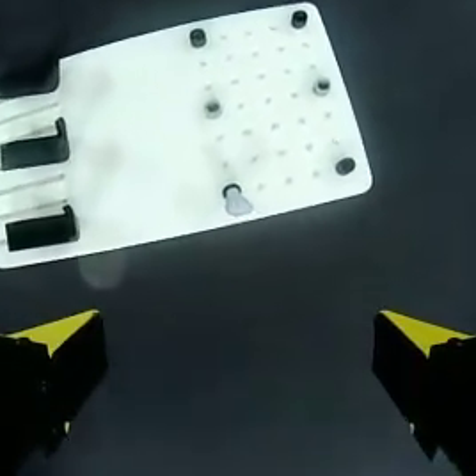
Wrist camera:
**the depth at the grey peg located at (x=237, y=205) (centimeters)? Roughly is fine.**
23

